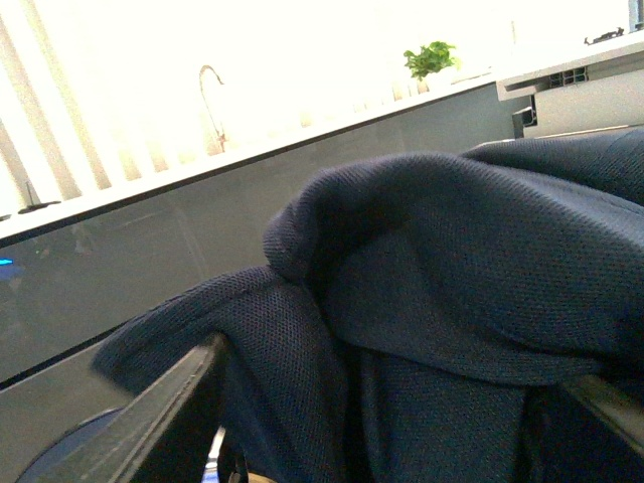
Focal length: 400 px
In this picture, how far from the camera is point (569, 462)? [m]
I'd say 0.083 m.
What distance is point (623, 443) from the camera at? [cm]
Estimated at 7.0 cm.
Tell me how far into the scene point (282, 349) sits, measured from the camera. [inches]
The depth is 3.7 in.
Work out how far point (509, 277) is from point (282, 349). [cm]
5.1 cm
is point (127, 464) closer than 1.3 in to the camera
No
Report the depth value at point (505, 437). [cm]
8.4 cm or so.
